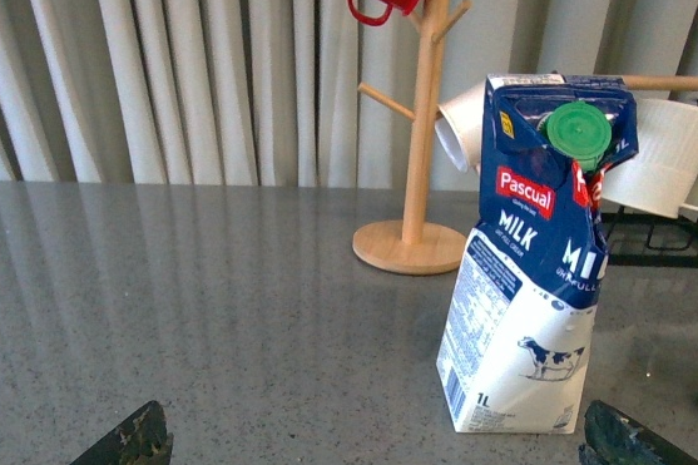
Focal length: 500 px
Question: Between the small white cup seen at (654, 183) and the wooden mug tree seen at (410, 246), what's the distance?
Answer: roughly 24 cm

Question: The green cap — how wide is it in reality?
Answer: roughly 3 cm

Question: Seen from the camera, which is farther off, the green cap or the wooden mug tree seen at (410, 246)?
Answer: the wooden mug tree

